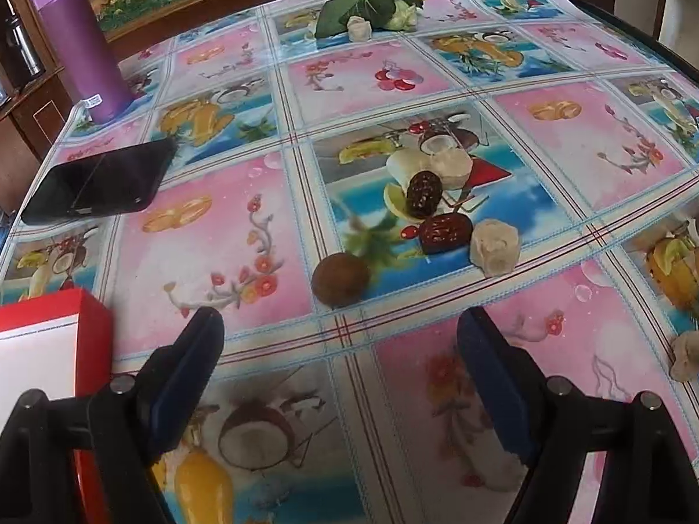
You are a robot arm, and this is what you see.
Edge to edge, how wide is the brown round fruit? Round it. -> about 1 inch
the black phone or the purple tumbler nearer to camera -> the black phone
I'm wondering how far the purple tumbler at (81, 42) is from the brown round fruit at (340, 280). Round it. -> about 16 inches
